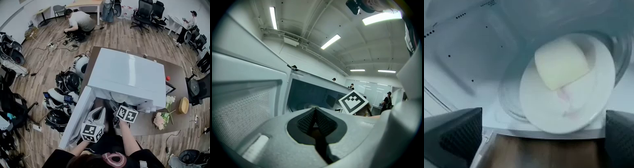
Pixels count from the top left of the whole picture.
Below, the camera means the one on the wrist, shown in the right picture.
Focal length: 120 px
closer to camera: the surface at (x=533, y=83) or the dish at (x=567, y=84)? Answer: The dish at (x=567, y=84) is closer.
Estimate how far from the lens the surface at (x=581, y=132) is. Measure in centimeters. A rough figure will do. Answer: Estimated at 12 centimeters.
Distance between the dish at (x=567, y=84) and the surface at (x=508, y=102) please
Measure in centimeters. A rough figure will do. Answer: Around 12 centimeters.
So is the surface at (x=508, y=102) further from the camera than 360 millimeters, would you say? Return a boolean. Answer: false
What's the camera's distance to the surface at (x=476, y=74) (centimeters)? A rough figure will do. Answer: That's 25 centimeters.
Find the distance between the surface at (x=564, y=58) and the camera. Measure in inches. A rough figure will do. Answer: I'd say 5 inches.
